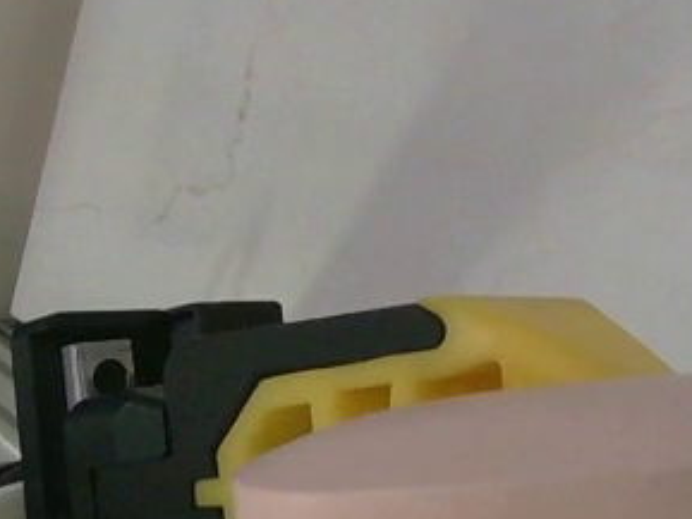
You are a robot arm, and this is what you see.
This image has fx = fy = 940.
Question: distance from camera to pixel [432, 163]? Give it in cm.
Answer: About 45.6 cm from the camera.

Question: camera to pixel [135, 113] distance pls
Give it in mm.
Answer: Somewhere near 629 mm.

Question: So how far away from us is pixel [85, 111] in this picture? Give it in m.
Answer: The depth is 0.673 m.

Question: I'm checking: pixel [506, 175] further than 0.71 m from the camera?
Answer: no

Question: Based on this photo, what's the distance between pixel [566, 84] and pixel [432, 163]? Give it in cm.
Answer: Somewhere around 7.9 cm.

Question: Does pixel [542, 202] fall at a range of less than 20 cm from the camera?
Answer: no

